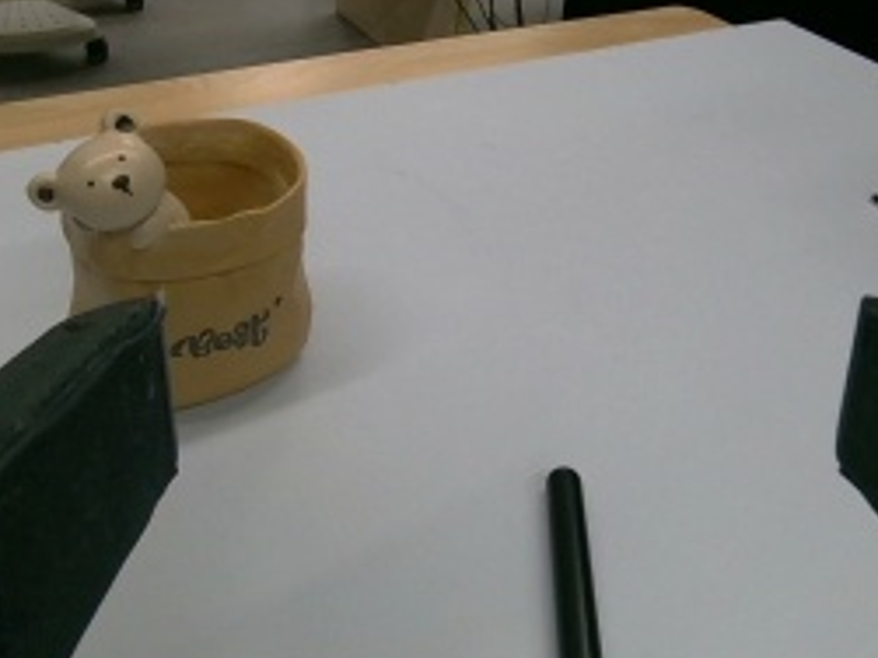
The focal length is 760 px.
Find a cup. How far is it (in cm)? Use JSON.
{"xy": [204, 250], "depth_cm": 22.9}
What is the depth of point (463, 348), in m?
0.306
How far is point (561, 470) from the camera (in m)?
0.252
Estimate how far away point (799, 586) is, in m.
0.237
